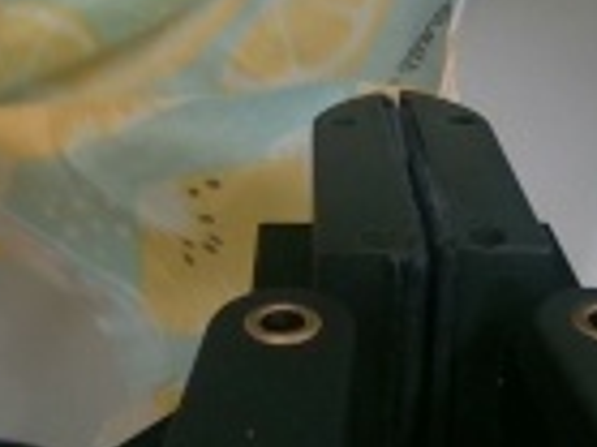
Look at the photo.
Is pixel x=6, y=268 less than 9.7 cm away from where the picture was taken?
No
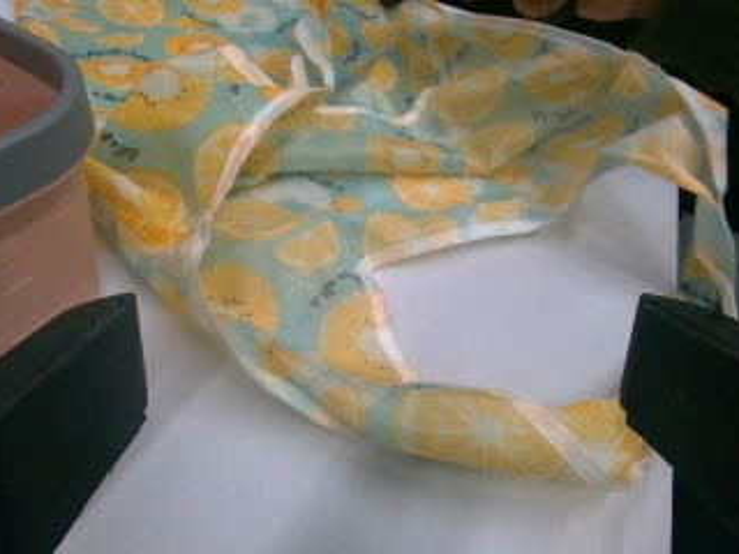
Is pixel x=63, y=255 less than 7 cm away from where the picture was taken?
No
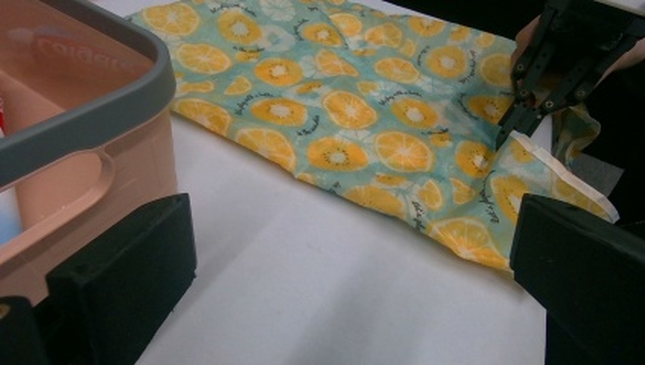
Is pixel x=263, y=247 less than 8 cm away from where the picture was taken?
No
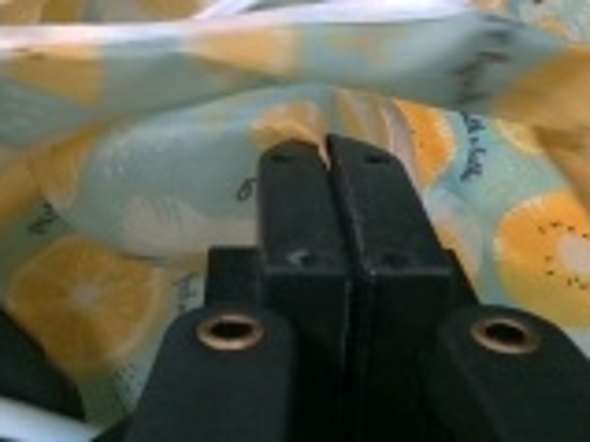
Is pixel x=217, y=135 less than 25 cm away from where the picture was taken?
Yes
